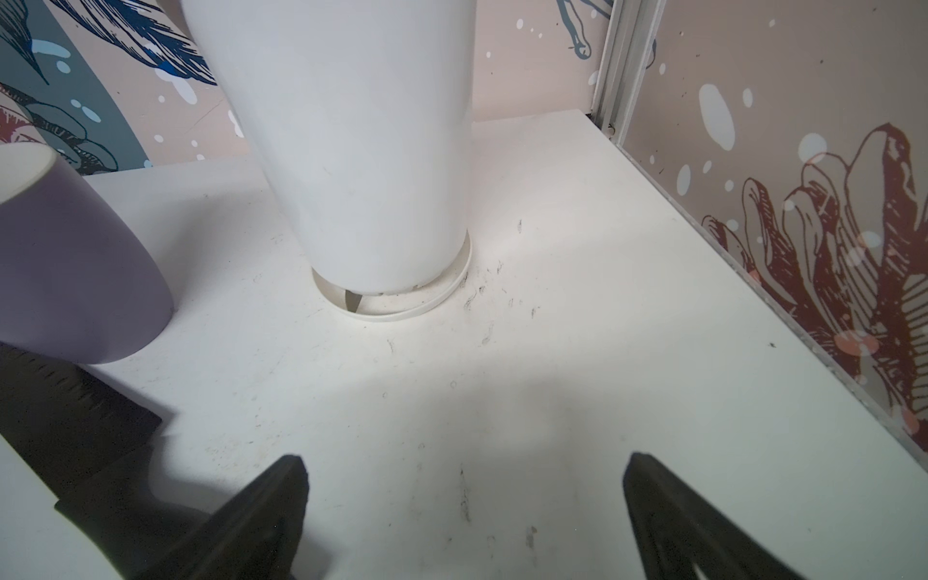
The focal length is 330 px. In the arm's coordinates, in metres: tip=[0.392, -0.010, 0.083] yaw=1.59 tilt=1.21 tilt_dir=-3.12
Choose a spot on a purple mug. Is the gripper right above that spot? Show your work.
Purple mug: pixel (85, 295)
Where the gripper would land: (465, 524)
Offset right in the picture: about -0.205 m
Offset up in the picture: about 0.088 m
Picture right, in the arm's axes = (cos(yaw), sin(yaw)) = (cos(1.59), sin(1.59)) = (-0.019, 1.000)
Picture up, in the arm's axes = (-sin(yaw), cos(yaw)) = (-1.000, -0.019)
Move = offset right * picture right + offset up * picture up = -0.205 * (-0.019, 1.000) + 0.088 * (-1.000, -0.019) = (-0.084, -0.207) m
Goal = tip + move = (0.392, -0.010) + (-0.084, -0.207) = (0.308, -0.217) m
Length of the move = sqrt((-0.084)^2 + (-0.207)^2) = 0.223 m
Lined up (within 0.02 m)? 0.223 >= 0.02, so no
